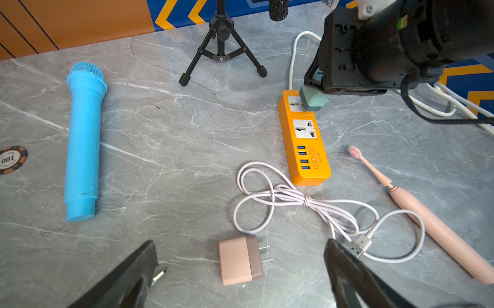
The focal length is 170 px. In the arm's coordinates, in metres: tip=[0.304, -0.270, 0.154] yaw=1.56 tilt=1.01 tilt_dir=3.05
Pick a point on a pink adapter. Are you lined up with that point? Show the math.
Pink adapter: at (240, 259)
Going straight down, the gripper lands at: (229, 254)
Error right in the image ≈ 0.012 m
Error up in the image ≈ -0.005 m
Image right, in the arm's axes = (cos(yaw), sin(yaw)) = (cos(1.56), sin(1.56)) = (0.011, 1.000)
Image up, in the arm's axes = (-sin(yaw), cos(yaw)) = (-1.000, 0.011)
Move = error right · image right + error up · image up = 0.012 · (0.011, 1.000) + (-0.005) · (-1.000, 0.011) = (0.005, 0.012) m
Target = tip + move = (0.304, -0.270) + (0.005, 0.012) = (0.309, -0.258) m
Length of the move = √(0.005² + 0.012²) = 0.013 m
Lined up (within 0.02 m)? 0.013 < 0.02, so yes
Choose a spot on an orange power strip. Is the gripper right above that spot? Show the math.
Orange power strip: at (296, 176)
Going straight down, the gripper lands at: (229, 254)
Error right in the image ≈ 0.095 m
Error up in the image ≈ 0.093 m
Image right, in the arm's axes = (cos(yaw), sin(yaw)) = (cos(1.56), sin(1.56)) = (0.011, 1.000)
Image up, in the arm's axes = (-sin(yaw), cos(yaw)) = (-1.000, 0.011)
Move = error right · image right + error up · image up = 0.095 · (0.011, 1.000) + 0.093 · (-1.000, 0.011) = (-0.092, 0.096) m
Target = tip + move = (0.304, -0.270) + (-0.092, 0.096) = (0.212, -0.174) m
Length of the move = √((-0.092)² + 0.096²) = 0.133 m
Lined up (within 0.02 m)? 0.133 ≥ 0.02, so no
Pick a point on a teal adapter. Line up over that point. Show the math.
Teal adapter: at (312, 100)
Going straight down, the gripper lands at: (229, 254)
Error right in the image ≈ 0.113 m
Error up in the image ≈ 0.182 m
Image right, in the arm's axes = (cos(yaw), sin(yaw)) = (cos(1.56), sin(1.56)) = (0.011, 1.000)
Image up, in the arm's axes = (-sin(yaw), cos(yaw)) = (-1.000, 0.011)
Move = error right · image right + error up · image up = 0.113 · (0.011, 1.000) + 0.182 · (-1.000, 0.011) = (-0.181, 0.115) m
Target = tip + move = (0.304, -0.270) + (-0.181, 0.115) = (0.123, -0.155) m
Length of the move = √((-0.181)² + 0.115²) = 0.214 m
Lined up to begin with (within 0.02 m)? 0.214 ≥ 0.02, so no
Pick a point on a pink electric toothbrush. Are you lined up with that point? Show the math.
Pink electric toothbrush: at (428, 215)
Going straight down, the gripper lands at: (229, 254)
Error right in the image ≈ 0.277 m
Error up in the image ≈ 0.043 m
Image right, in the arm's axes = (cos(yaw), sin(yaw)) = (cos(1.56), sin(1.56)) = (0.011, 1.000)
Image up, in the arm's axes = (-sin(yaw), cos(yaw)) = (-1.000, 0.011)
Move = error right · image right + error up · image up = 0.277 · (0.011, 1.000) + 0.043 · (-1.000, 0.011) = (-0.040, 0.277) m
Target = tip + move = (0.304, -0.270) + (-0.040, 0.277) = (0.264, 0.007) m
Length of the move = √((-0.040)² + 0.277²) = 0.280 m
Lined up (within 0.02 m)? 0.280 ≥ 0.02, so no
